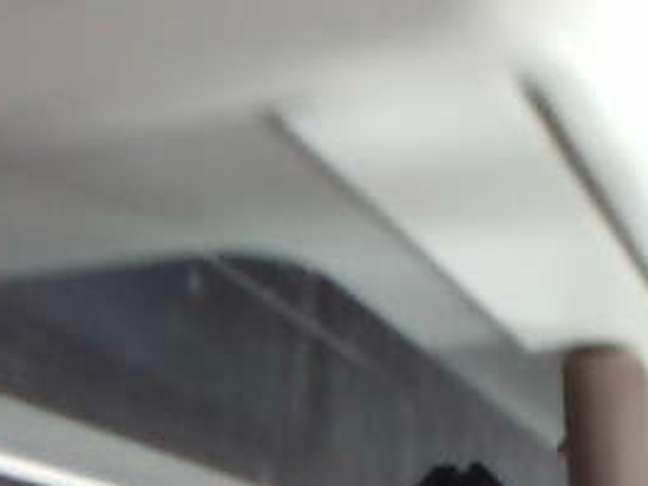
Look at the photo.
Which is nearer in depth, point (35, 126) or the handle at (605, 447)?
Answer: point (35, 126)
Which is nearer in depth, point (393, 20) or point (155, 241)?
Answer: point (393, 20)
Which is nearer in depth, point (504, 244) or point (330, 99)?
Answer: point (330, 99)
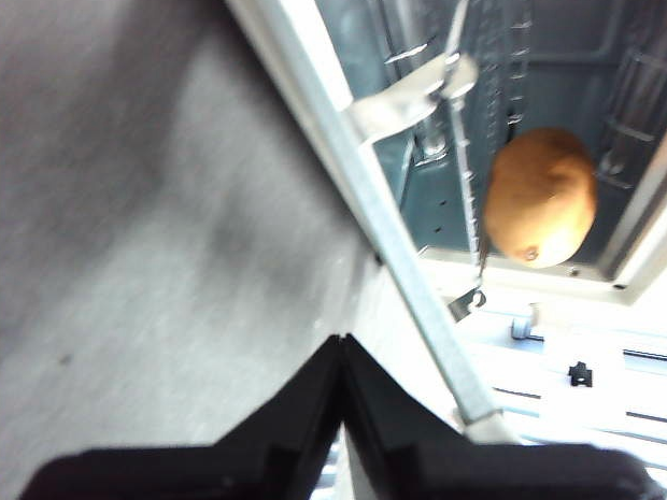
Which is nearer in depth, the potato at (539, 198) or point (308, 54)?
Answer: point (308, 54)
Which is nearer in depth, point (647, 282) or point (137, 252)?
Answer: point (137, 252)
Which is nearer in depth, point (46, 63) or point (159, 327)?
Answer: point (46, 63)
